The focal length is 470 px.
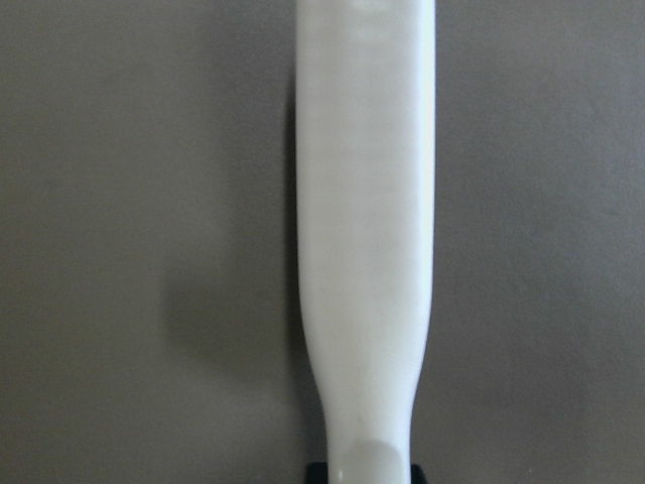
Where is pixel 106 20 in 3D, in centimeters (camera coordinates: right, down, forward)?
(-8.8, -8.9, 18.8)

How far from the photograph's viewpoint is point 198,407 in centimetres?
19.3

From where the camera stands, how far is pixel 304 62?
13.8 centimetres

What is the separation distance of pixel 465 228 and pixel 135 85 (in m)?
0.146

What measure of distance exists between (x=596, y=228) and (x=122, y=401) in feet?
0.683

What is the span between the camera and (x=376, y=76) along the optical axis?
0.430 feet

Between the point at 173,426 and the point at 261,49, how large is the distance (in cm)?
15.8

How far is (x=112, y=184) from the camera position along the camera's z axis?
0.190 meters

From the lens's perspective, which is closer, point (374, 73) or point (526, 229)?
point (374, 73)

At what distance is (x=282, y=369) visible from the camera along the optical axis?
0.193m

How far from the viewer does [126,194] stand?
190 millimetres

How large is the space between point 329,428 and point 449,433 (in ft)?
0.275

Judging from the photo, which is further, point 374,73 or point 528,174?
point 528,174

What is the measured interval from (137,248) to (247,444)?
0.304 ft

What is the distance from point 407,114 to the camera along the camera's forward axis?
132 mm

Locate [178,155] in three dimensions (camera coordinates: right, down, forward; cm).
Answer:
(-5.9, -3.4, 19.0)

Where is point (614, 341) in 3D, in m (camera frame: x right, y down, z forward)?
(0.120, 0.042, 0.193)

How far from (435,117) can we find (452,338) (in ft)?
0.298

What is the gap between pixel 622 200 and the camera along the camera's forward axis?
0.626ft

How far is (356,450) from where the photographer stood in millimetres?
128

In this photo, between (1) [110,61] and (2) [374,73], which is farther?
(1) [110,61]
